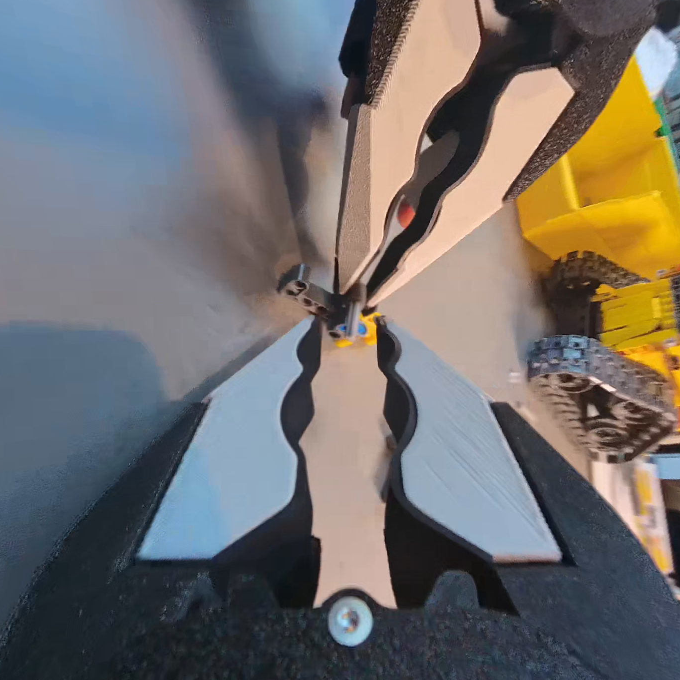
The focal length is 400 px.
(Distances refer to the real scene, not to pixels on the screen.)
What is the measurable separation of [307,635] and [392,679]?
0.011 m

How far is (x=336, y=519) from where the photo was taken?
156 mm

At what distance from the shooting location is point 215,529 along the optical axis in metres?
0.066

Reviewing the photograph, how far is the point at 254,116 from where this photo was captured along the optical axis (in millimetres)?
180

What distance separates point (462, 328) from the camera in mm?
260

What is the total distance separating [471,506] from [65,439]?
4.02 inches

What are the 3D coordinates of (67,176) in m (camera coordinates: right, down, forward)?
(-0.079, -0.047, 0.124)

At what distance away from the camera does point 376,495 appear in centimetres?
17.4

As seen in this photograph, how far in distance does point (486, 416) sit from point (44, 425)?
109 mm

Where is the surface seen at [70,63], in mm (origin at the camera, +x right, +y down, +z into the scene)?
(-83, -84, 133)

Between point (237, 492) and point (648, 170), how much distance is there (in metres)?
0.679

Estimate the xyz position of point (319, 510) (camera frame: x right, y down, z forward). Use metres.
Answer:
(-0.007, 0.067, 0.152)

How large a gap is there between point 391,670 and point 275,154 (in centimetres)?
18.7

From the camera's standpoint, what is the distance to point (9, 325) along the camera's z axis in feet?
0.346

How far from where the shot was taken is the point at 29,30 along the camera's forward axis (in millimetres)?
127

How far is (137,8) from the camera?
15.4 cm

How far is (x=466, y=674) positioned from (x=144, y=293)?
4.97 inches

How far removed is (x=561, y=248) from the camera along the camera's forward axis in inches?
15.39
